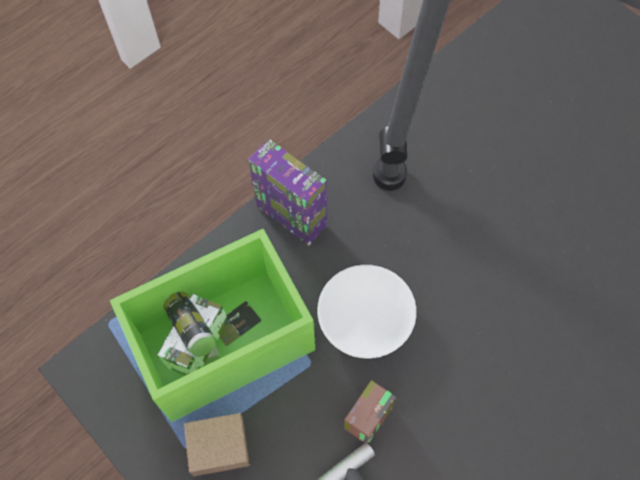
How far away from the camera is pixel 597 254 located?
163.3 centimetres

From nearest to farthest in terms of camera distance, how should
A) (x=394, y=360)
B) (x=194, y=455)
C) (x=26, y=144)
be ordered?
(x=194, y=455) < (x=394, y=360) < (x=26, y=144)

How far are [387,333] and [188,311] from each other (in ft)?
1.276

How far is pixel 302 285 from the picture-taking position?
5.296 feet

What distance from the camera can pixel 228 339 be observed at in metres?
1.562

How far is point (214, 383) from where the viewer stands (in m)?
1.430

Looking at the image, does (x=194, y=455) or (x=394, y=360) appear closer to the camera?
(x=194, y=455)

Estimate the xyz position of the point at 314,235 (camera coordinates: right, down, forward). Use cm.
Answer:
(-1.1, -0.9, 164.1)

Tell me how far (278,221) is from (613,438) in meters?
0.766

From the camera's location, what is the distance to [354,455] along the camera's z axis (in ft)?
4.746

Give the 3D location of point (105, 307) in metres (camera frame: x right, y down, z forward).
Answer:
(-0.658, 0.207, 2.472)

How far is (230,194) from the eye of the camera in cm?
263.2

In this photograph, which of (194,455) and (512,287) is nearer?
(194,455)

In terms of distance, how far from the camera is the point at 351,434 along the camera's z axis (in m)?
1.487

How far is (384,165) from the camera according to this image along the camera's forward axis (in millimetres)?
1645

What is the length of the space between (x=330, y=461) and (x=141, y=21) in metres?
1.806

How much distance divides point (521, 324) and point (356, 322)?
32.2 centimetres
